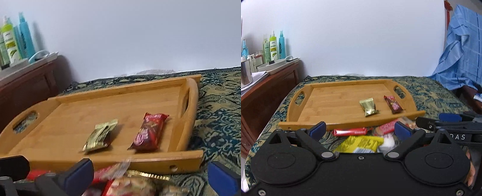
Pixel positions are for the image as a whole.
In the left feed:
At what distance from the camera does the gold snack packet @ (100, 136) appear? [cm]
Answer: It's about 30.0 cm away.
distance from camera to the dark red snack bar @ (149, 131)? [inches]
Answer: 10.5 in.
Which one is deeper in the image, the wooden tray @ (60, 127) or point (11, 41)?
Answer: Point (11, 41) is further away.
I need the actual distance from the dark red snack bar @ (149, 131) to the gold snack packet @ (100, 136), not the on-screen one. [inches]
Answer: Around 2.8 in, point to point.
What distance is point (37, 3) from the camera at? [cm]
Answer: I'd estimate 75.5 cm.
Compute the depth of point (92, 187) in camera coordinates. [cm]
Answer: I'd say 21.6 cm.
